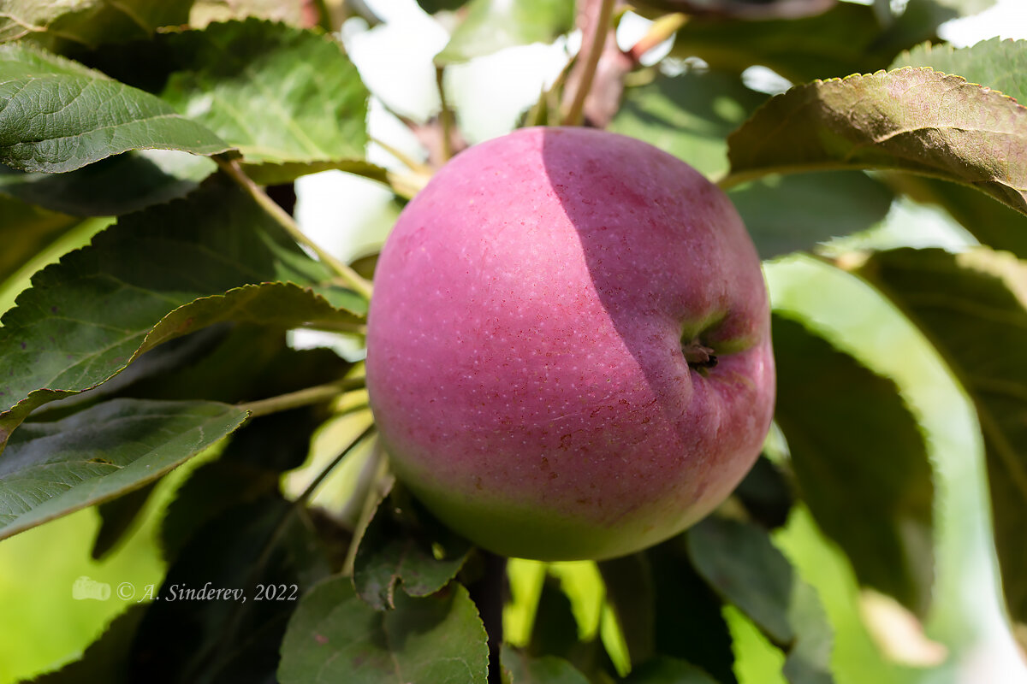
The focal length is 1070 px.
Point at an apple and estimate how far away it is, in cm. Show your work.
Pixel: (570, 344)
Edge pixels: (551, 128), (589, 556)
Size in the image = √((589 − 551)² + (556 − 128)²) = 430 px
Physical size ≈ 6.3 cm
Distance from the camera = focal length × physical size ÷ size in the image = 1070 × 6.3 ÷ 430 = 15.7 cm
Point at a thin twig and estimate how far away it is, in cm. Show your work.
Pixel: (292, 225)
Edge pixels: (216, 155), (370, 297)
Size in the image = √((370 − 216)² + (297 − 155)²) = 209 px
Physical size ≈ 3.7 cm
Distance from the camera = focal length × physical size ÷ size in the image = 1070 × 3.7 ÷ 209 = 18.9 cm
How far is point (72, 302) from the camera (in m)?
0.165
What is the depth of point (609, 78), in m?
0.244
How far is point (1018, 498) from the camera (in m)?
0.232
